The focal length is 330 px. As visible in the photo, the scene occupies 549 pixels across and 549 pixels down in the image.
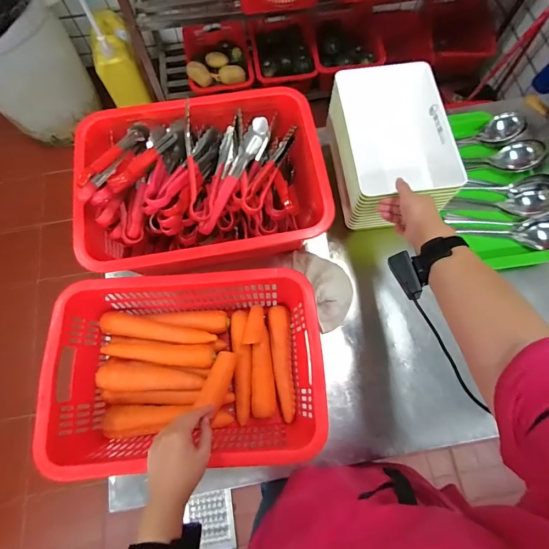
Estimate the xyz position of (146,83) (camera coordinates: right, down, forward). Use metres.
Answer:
(-0.603, -0.902, 1.559)

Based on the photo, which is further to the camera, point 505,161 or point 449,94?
point 449,94

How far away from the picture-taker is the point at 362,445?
0.651 m

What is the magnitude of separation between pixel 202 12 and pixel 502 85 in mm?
1501

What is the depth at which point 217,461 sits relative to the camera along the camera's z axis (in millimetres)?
495

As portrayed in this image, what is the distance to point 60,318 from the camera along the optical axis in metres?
0.568

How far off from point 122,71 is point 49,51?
281 mm

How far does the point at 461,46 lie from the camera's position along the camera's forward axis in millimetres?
1646

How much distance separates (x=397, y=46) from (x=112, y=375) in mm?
1772

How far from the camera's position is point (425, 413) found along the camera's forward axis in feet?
2.219

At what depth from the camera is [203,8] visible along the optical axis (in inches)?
64.61

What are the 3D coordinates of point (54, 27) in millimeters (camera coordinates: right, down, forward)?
(-896, -1008, 1344)

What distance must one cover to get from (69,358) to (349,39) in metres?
1.713

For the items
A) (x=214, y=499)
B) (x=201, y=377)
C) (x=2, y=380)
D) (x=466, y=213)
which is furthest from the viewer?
(x=2, y=380)

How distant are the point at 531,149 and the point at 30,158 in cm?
236.5

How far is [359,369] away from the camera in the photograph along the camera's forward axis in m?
0.703

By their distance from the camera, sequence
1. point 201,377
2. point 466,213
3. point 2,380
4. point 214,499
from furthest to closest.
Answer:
point 2,380 → point 214,499 → point 466,213 → point 201,377

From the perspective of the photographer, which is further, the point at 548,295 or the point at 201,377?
the point at 548,295

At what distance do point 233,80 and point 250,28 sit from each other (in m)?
0.348

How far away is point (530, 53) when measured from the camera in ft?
4.588

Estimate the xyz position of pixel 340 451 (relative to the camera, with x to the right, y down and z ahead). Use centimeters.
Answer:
(12.8, 34.5, 64.2)

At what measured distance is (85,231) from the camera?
1.956 feet

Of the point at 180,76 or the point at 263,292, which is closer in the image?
the point at 263,292
